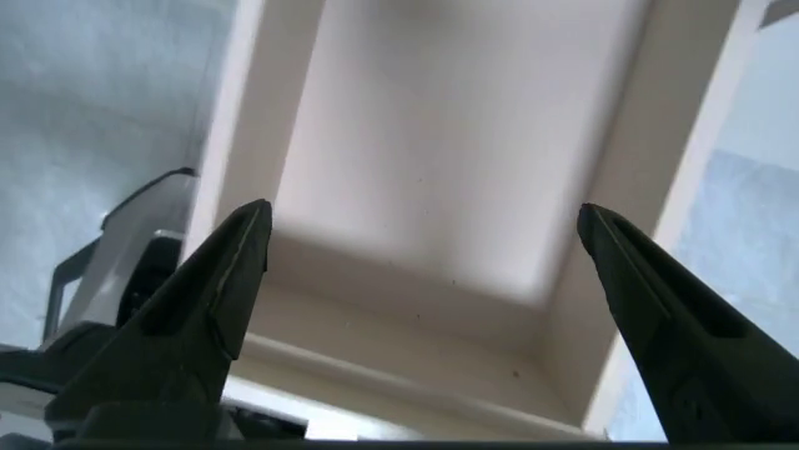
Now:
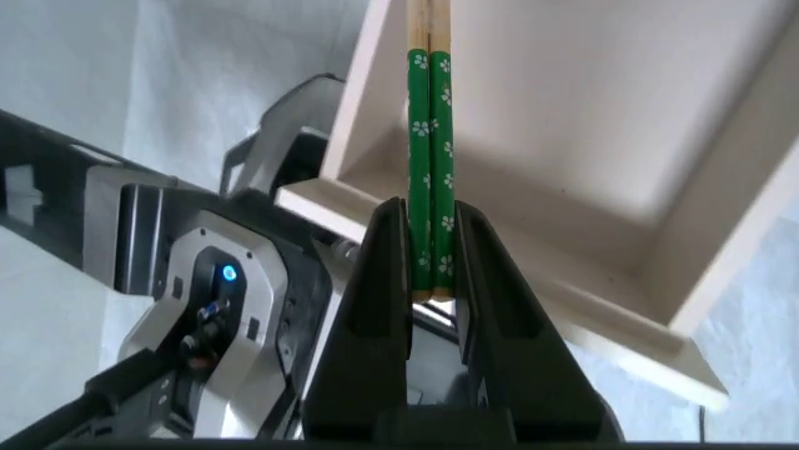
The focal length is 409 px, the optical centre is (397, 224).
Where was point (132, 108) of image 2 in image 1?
out of view
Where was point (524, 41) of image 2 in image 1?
[393, 135]
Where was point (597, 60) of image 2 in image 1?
[465, 151]
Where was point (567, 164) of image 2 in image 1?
[452, 253]
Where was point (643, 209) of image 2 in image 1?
[530, 289]
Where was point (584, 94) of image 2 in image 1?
[458, 183]
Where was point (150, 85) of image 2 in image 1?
out of view
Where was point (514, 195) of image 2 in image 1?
[404, 291]
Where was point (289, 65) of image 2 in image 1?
[138, 154]
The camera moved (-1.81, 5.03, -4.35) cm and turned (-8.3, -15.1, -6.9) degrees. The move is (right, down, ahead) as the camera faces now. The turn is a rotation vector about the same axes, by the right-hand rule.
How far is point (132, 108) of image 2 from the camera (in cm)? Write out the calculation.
Same point in image 1: out of view, so can't triangulate
Estimated depth ≈ 113.4 cm
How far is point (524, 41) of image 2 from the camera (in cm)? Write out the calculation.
Same point in image 1: (393, 135)
Lens distortion: small
With the camera's turn undone = (393, 135) rotated by (8.3, 15.1, 6.9) degrees = (521, 73)
Parallax in y = 73 - 41 = 32 px
Pixels from centre = 73 - 224 = -151 px
Depth = (focal length × move down - pixels from centre × move ahead) / parallax = (409 × 5.03 - (-151) × (-4.35)) / 32 = (2057.27 - 656.85) / 32 = 1400.42 / 32 = 43.8 cm
